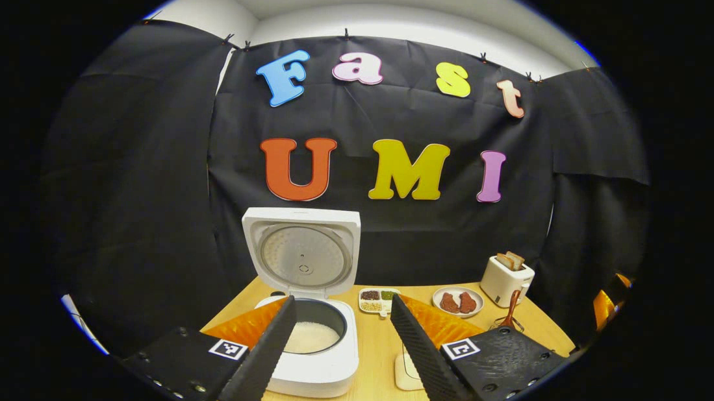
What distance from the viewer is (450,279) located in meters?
0.917

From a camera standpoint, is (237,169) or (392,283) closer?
(237,169)

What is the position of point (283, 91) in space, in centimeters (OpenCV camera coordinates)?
(-30.5, -53.4, 73.1)

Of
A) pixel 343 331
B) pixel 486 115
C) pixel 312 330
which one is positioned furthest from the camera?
pixel 486 115

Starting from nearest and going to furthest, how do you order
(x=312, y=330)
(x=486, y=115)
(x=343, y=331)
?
1. (x=343, y=331)
2. (x=312, y=330)
3. (x=486, y=115)

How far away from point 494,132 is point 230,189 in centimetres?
122.6

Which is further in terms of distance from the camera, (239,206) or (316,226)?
(239,206)

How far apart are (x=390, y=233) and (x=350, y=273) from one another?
1.652 feet

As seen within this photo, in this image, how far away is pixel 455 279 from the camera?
0.911 metres

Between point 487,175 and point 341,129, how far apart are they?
68.8cm

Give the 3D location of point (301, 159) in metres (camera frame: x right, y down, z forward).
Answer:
(-0.221, -0.189, 0.793)

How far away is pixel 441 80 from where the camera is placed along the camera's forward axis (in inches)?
28.67

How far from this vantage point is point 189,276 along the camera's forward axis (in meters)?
0.598

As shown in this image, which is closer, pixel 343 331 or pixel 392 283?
pixel 343 331

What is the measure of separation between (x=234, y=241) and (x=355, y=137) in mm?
737

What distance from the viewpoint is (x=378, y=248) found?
89.7cm

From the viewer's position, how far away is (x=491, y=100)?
73.6 centimetres

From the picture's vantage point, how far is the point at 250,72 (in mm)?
695

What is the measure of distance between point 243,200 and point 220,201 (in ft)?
0.392

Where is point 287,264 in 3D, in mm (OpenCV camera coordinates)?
(-144, 150, 395)

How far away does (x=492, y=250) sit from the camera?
2.829 ft

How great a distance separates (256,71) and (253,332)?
1.061 m

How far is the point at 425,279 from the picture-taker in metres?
0.932
